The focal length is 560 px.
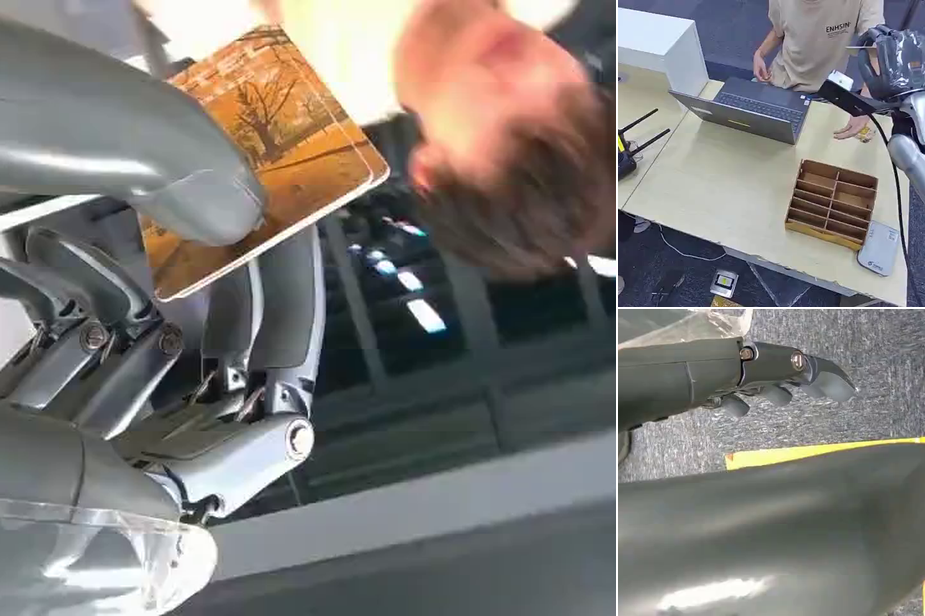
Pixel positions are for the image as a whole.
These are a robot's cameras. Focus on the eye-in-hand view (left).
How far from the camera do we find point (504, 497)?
311.3 centimetres

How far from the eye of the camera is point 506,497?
3114mm

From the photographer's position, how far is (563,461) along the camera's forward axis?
3112mm

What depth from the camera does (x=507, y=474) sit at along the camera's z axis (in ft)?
10.225

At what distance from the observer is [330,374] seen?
322.3 centimetres

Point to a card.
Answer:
(288, 167)
